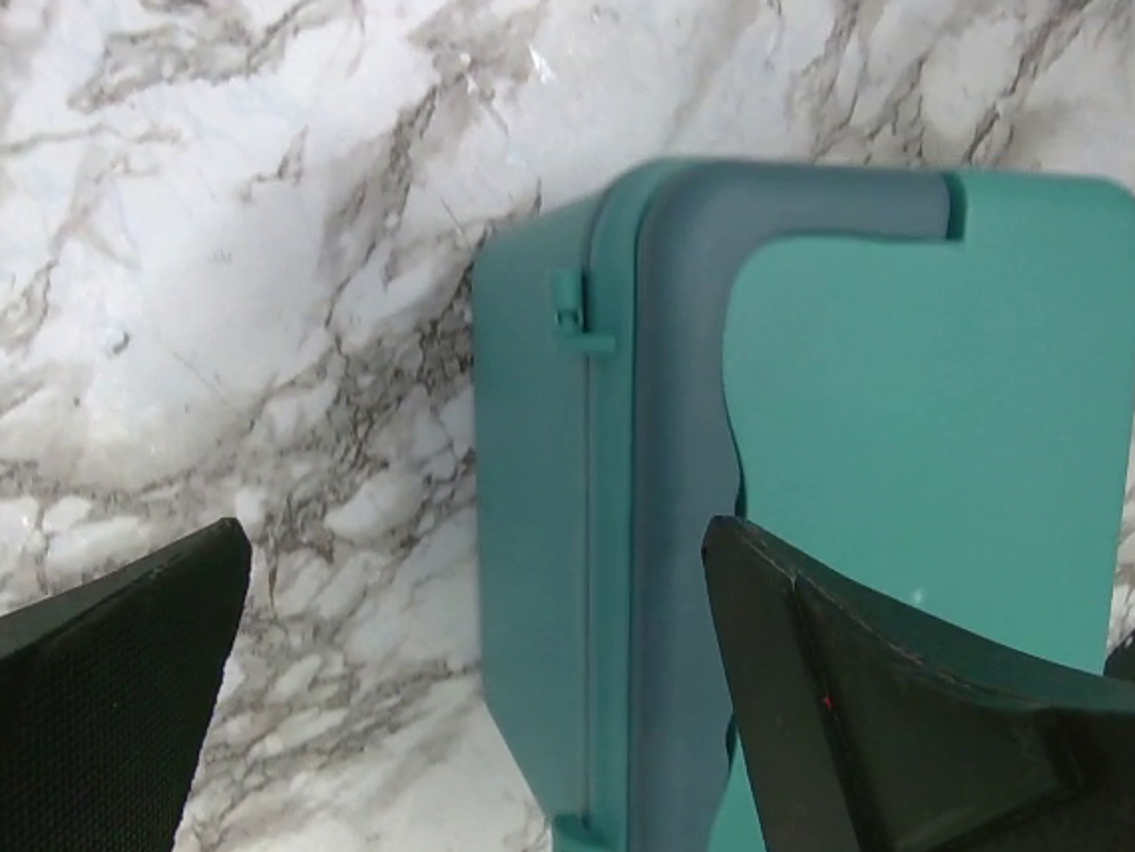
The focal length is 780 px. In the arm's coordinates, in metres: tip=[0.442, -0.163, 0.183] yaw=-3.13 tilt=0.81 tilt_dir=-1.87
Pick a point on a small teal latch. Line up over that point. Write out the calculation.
Small teal latch: pixel (580, 851)
Going straight down, the gripper lands at: (365, 443)
Error right in the picture ~ 0.034 m
Error up in the picture ~ -0.091 m
Picture right, in the arm's axes = (cos(yaw), sin(yaw)) = (cos(-3.13), sin(-3.13)) = (-1.000, -0.012)
Picture up, in the arm's axes = (-sin(yaw), cos(yaw)) = (0.012, -1.000)
Move = error right * picture right + error up * picture up = 0.034 * (-1.000, -0.012) + (-0.091) * (0.012, -1.000) = (-0.035, 0.091) m
New position = tip + move = (0.442, -0.163) + (-0.035, 0.091) = (0.407, -0.072) m
Length of the move = sqrt((-0.035)**2 + 0.091**2) = 0.097 m
Lined up already (within 0.02 m)? 0.097 >= 0.02, so no
